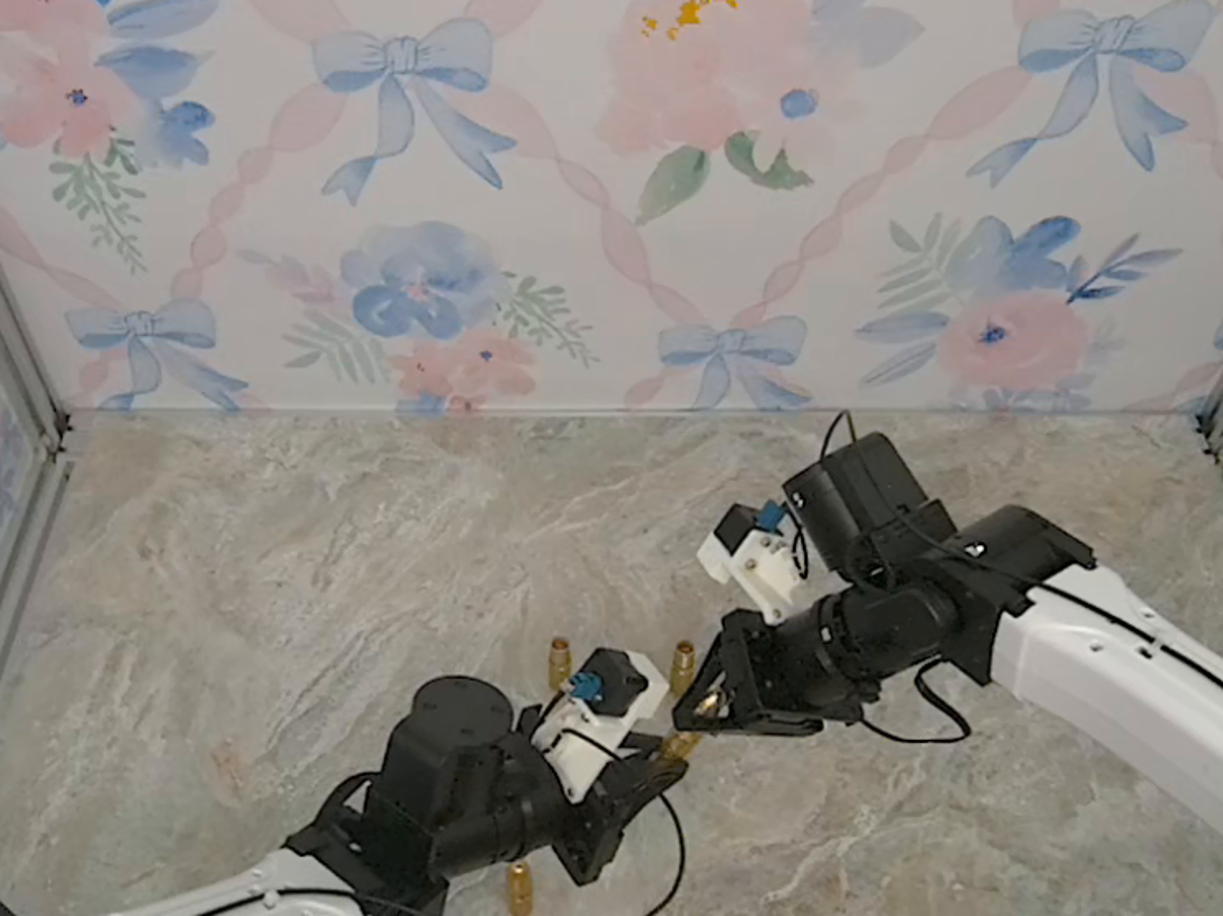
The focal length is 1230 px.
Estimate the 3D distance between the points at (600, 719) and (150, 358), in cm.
72.1
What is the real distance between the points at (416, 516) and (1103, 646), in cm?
71.8
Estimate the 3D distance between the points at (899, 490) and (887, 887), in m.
0.39
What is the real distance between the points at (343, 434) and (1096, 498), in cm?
73.2
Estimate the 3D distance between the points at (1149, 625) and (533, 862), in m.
0.52
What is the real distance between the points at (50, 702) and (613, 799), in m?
0.54
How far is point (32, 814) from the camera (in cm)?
96.5
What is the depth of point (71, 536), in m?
1.15
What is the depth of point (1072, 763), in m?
0.99
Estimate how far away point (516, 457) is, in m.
1.21
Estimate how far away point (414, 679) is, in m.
1.05
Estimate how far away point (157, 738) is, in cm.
100.6
